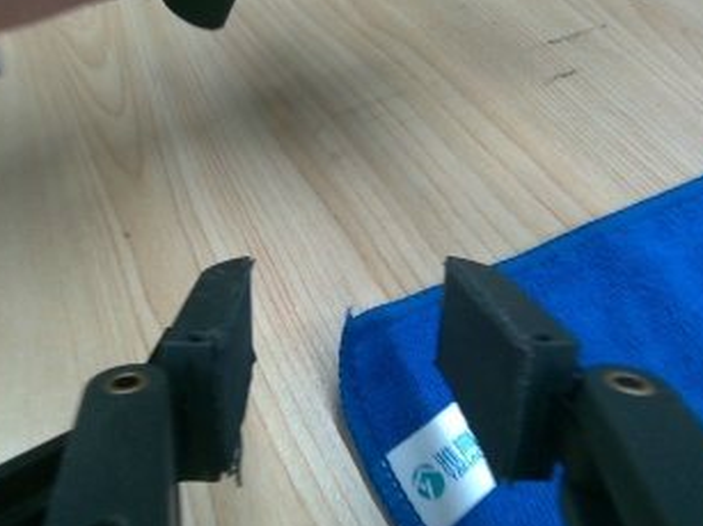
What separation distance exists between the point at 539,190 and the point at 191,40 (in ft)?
0.58

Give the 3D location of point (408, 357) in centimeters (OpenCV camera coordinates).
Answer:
(1.6, 2.7, 14.4)

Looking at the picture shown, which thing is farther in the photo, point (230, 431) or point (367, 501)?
point (367, 501)

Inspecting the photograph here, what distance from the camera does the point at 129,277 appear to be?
161 mm

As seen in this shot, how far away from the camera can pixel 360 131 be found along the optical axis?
197 millimetres

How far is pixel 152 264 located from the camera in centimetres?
16.4

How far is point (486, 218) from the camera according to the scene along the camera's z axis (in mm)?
172

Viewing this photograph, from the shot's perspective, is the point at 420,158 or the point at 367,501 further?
the point at 420,158

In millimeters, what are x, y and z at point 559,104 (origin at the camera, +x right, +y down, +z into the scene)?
(81, -62, 203)

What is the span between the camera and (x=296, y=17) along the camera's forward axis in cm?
24.4

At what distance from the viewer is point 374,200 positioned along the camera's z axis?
7.00 inches

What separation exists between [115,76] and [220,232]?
0.370 feet

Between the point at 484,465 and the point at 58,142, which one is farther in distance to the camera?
the point at 58,142

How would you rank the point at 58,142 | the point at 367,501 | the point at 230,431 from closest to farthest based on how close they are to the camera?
1. the point at 230,431
2. the point at 367,501
3. the point at 58,142

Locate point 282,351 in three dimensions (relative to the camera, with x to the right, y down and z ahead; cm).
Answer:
(-2.1, 2.6, 14.6)

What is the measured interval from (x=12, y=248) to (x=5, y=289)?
0.059 feet

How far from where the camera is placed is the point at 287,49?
230 millimetres

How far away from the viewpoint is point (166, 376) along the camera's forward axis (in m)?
0.07

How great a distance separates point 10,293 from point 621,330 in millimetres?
193

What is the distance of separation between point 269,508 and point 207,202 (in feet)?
0.35

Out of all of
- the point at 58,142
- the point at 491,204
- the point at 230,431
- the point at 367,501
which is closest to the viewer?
the point at 230,431

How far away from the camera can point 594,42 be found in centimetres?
22.4

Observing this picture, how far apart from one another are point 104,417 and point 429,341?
0.10m
